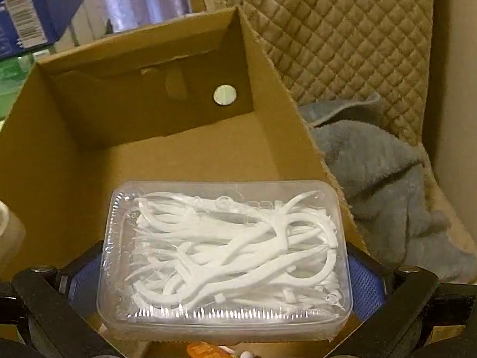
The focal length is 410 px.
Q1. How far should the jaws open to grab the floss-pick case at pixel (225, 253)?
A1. about 7.3 cm

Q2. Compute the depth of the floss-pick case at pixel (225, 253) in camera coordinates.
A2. about 12.0 cm

